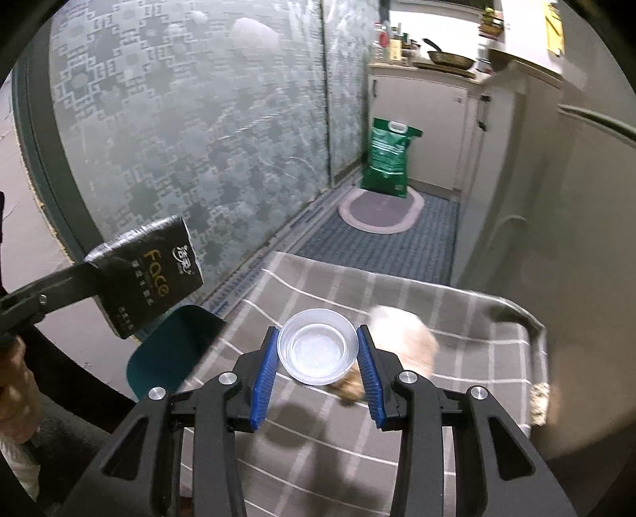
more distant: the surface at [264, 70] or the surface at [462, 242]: the surface at [462, 242]
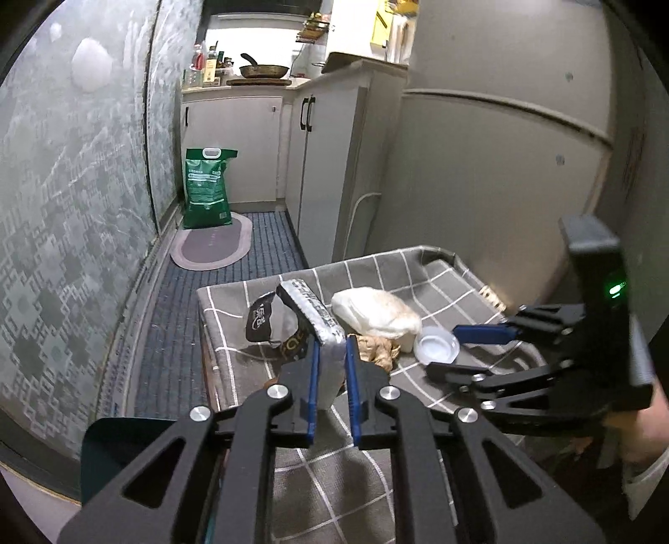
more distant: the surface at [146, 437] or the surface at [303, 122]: the surface at [303, 122]
